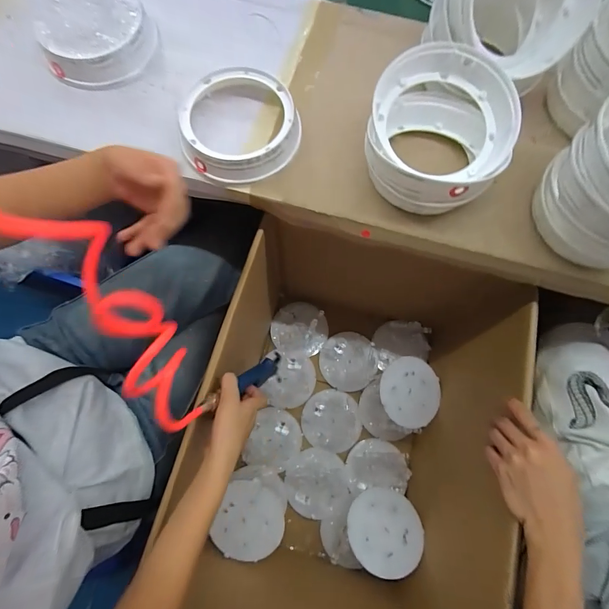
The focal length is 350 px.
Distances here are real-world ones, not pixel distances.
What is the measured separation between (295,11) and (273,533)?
0.82 meters

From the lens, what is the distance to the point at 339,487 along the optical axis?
715 millimetres

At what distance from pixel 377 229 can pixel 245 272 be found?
181 mm

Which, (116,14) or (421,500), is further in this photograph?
(421,500)

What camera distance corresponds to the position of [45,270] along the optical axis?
782 mm

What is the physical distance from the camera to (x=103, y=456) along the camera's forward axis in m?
0.45

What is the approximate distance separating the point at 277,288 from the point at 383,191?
48.4cm

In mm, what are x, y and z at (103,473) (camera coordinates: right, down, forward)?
(-251, 211, 442)

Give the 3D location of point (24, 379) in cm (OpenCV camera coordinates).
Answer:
(-35.6, 9.6, 45.1)

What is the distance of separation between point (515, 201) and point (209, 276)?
472 millimetres

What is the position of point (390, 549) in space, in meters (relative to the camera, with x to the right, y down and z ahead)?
(0.142, 0.405, 0.586)

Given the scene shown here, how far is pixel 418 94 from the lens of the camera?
426 mm

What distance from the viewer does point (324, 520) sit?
706 mm

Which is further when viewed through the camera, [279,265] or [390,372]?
[279,265]

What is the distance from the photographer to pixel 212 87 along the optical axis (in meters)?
0.47

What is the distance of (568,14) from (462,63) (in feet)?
0.47

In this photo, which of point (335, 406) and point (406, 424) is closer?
point (406, 424)

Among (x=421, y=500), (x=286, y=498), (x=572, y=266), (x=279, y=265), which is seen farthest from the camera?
(x=279, y=265)

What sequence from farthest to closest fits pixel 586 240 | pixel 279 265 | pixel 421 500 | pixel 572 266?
pixel 279 265
pixel 421 500
pixel 572 266
pixel 586 240

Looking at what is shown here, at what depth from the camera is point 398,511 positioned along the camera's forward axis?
2.062 ft

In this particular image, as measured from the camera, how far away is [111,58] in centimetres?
44.8

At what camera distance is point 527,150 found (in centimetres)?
45.9

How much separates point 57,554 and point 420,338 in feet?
2.19
